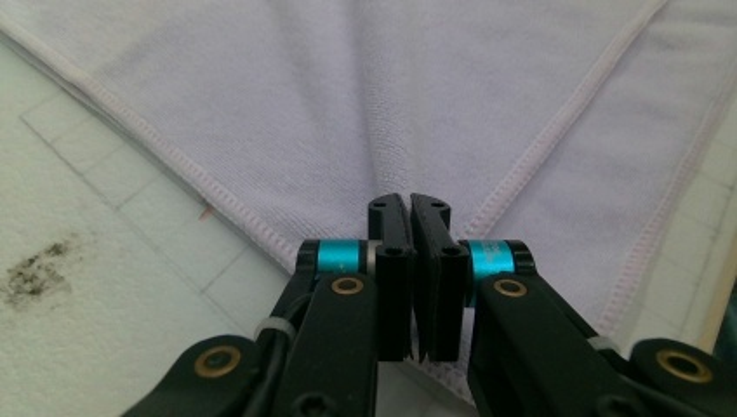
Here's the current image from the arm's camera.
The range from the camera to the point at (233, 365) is 5.4cm.
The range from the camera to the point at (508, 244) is 8.3cm.
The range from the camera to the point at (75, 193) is 13.4cm.
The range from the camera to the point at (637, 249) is 11.8cm.
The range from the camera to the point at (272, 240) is 12.2cm.
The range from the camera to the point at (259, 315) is 11.1cm.
